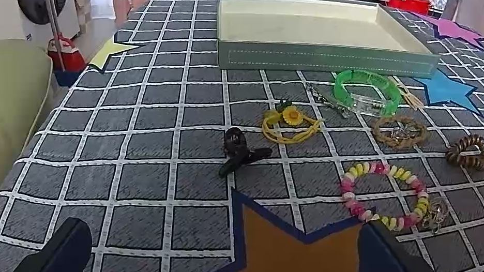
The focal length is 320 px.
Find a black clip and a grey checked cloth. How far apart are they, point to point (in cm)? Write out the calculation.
Black clip: at (239, 149), depth ≈ 23.7 cm
Grey checked cloth: at (136, 190), depth ≈ 22.0 cm
Gap in the image plane ≈ 8.0 cm
Depth gap = 23.7 - 22.0 = 1.7 cm
Straight-line distance = √(gap in the image plane² + depth gap²) = √(8.0² + 1.7²) = 8.2 cm
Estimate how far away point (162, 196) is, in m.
0.216
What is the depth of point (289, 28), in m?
0.449
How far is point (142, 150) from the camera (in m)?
0.251
